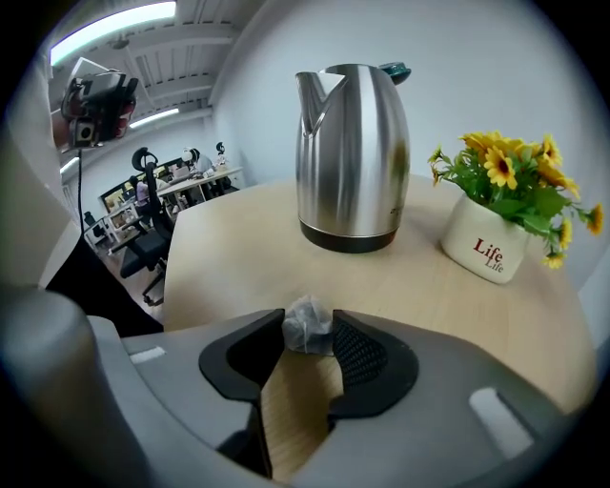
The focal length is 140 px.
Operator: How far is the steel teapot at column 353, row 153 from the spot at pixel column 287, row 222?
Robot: 16.0 cm
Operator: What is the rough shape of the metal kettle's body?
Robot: Roughly cylindrical, tapering upwards
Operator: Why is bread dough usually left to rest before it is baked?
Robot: Resting gives the yeast time to produce gas, which makes the dough rise.
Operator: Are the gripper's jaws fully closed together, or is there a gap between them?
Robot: Open, with a gap
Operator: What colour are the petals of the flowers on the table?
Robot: Yellow
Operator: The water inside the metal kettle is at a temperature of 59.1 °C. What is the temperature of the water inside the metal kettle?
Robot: The water inside the metal kettle is at 59.1 °C.
